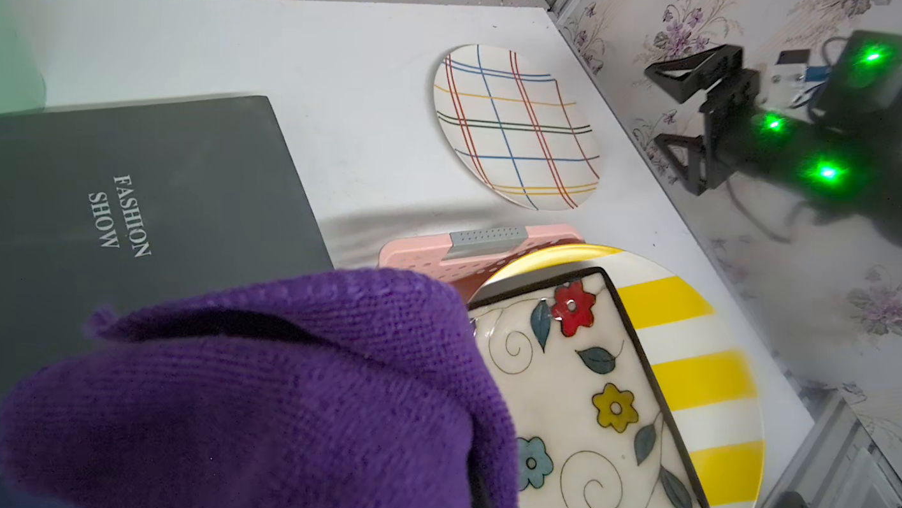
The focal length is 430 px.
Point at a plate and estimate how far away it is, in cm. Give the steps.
Location: (522, 138)
Opposite edges: (451, 52), (579, 203)
Apparent size = sqrt((579 - 451)^2 + (203 - 52)^2) = 198 px
Physical size ≈ 25.5 cm
Depth = focal length * physical size / apparent size = 430 * 25.5 / 198 = 55.4 cm
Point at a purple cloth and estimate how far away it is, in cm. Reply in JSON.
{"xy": [301, 420], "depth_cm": 6.1}
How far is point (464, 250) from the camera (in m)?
0.36
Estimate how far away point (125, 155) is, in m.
0.31
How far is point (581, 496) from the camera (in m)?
0.33
